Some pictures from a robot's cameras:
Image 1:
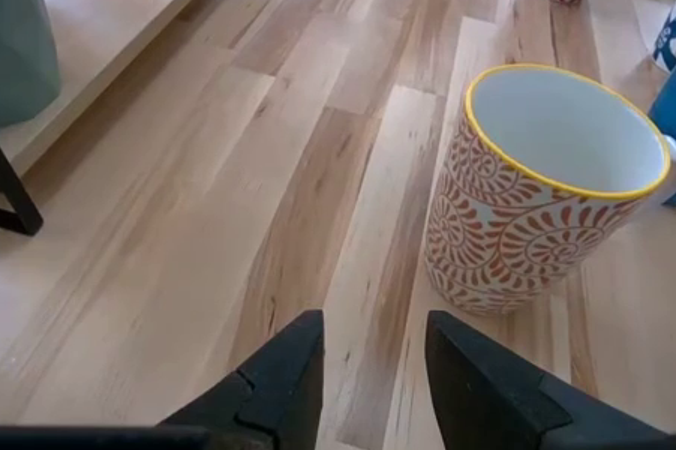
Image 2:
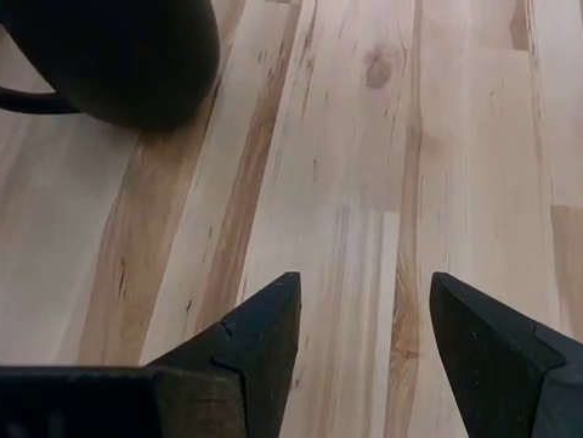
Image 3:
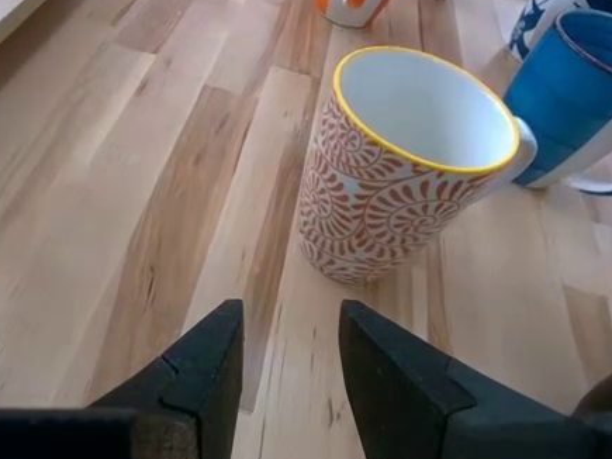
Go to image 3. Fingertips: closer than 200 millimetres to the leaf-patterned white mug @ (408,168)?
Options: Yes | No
Yes
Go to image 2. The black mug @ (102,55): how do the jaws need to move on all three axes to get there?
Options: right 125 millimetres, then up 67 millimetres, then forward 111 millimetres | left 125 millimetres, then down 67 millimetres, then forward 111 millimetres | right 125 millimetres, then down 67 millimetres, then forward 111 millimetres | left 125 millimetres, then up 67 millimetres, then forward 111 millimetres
left 125 millimetres, then up 67 millimetres, then forward 111 millimetres
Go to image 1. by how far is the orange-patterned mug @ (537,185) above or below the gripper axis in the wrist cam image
Up 16 millimetres.
